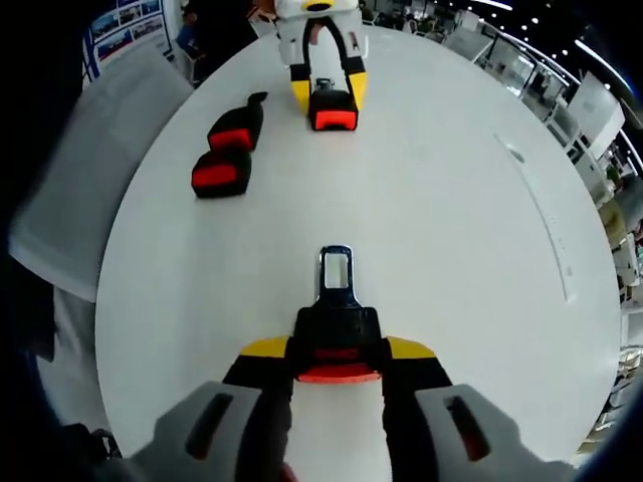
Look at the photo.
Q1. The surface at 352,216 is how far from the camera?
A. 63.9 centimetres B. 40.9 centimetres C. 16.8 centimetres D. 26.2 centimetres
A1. C

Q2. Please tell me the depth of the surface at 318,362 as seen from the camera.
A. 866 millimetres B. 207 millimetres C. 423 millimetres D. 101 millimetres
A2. D

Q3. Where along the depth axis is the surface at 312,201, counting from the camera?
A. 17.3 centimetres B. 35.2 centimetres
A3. A

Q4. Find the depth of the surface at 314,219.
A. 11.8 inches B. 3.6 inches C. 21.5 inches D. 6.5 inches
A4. D

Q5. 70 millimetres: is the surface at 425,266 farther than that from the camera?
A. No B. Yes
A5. B

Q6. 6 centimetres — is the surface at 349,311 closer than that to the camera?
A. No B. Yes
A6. A

